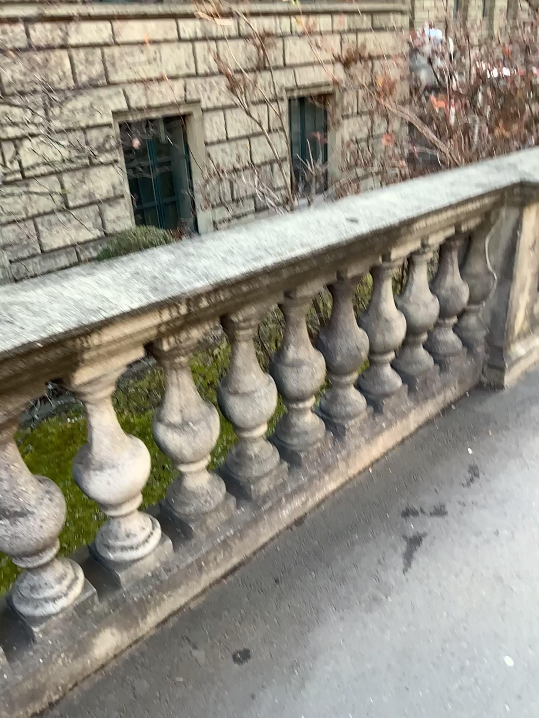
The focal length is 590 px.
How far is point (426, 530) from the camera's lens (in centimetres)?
214

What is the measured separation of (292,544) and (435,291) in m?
1.31

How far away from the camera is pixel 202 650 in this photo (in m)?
1.72

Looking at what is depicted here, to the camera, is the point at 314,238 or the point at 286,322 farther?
the point at 286,322

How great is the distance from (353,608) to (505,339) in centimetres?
175

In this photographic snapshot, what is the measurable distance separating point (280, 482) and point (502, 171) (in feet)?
5.41

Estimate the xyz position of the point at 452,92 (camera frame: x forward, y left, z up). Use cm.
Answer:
(350, -108, 152)

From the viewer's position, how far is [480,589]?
190cm

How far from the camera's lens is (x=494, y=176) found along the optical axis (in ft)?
8.28

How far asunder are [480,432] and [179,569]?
152cm

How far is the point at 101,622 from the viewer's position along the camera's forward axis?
1647 millimetres

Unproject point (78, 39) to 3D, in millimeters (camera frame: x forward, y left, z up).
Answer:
(1698, 543, 893)

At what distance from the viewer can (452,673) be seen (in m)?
1.65

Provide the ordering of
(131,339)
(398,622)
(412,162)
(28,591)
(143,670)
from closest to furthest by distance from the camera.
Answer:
(131,339) → (28,591) → (143,670) → (398,622) → (412,162)

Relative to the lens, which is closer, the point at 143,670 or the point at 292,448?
the point at 143,670

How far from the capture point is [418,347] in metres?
2.69

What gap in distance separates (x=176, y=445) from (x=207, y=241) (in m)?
0.61

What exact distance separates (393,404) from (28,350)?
5.55ft

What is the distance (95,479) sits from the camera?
1.57m

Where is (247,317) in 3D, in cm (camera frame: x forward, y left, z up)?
(179, 6, 10)

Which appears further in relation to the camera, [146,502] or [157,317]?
[146,502]

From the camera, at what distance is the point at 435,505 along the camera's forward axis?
2.26 meters

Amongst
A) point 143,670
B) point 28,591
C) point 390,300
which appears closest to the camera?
point 28,591
